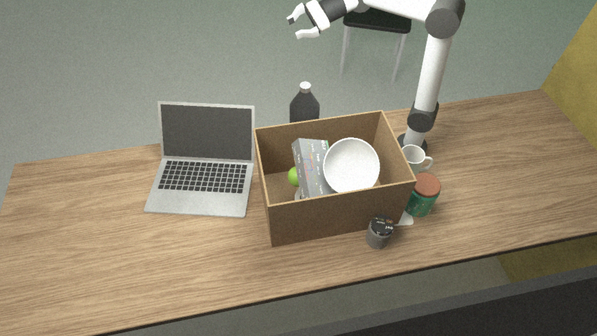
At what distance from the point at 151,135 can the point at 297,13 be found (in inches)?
64.49

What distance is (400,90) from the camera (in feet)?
9.05

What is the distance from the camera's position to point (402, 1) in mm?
992

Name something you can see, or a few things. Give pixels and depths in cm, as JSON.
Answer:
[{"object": "jar", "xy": [379, 231], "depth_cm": 101.3}, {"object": "box", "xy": [311, 167], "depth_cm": 102.2}, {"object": "laptop", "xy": [204, 160], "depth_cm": 125.9}]

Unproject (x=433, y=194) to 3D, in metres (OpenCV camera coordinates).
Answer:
(0.373, 0.072, 1.057)

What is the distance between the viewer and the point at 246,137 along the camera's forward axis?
122.8cm

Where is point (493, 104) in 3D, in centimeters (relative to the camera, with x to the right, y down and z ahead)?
(74.4, -24.1, 145.3)

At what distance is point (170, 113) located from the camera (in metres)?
1.21

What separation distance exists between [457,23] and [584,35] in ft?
2.43

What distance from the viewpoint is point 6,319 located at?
96.2 centimetres

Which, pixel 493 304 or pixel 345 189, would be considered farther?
pixel 345 189

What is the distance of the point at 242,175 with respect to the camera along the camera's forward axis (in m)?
1.22

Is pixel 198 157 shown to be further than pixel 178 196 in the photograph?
Yes

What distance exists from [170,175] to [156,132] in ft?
4.54

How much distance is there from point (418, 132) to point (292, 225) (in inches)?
19.64

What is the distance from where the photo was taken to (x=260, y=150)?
1138 mm

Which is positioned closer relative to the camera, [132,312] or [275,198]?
[132,312]

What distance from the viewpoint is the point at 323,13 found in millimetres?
1119
